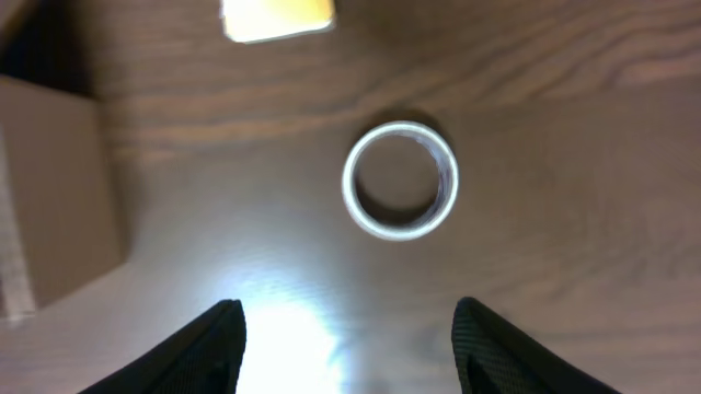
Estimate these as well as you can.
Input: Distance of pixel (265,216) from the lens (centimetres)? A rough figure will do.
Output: Pixel (265,216) is at a depth of 30 cm.
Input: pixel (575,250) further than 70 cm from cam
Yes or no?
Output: no
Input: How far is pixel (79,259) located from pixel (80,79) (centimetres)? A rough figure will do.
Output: From pixel (79,259) to pixel (80,79) it is 14 cm.
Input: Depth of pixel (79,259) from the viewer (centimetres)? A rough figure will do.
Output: From the viewpoint of this photo, pixel (79,259) is 24 cm away.
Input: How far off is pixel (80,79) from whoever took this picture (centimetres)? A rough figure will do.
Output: From the viewpoint of this photo, pixel (80,79) is 27 cm away.
